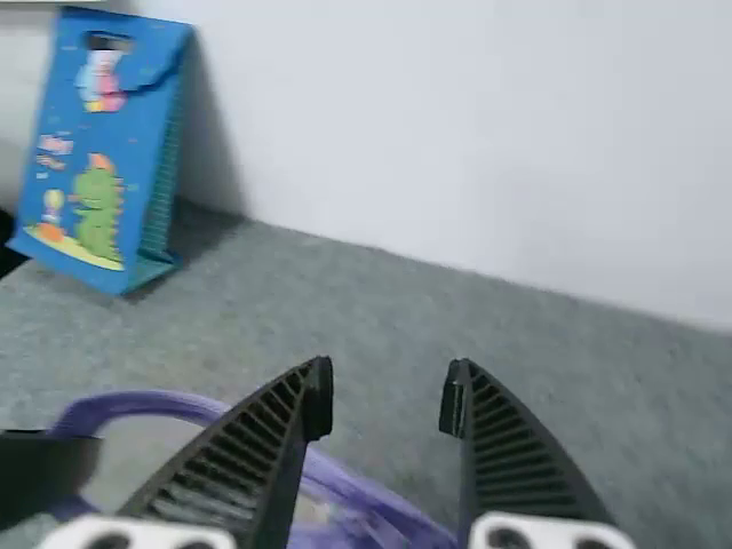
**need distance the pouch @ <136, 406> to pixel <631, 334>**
About 365 millimeters apart.

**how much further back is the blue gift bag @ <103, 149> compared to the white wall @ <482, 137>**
By about 97 millimeters.

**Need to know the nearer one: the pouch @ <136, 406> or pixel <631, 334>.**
I'd say the pouch @ <136, 406>.

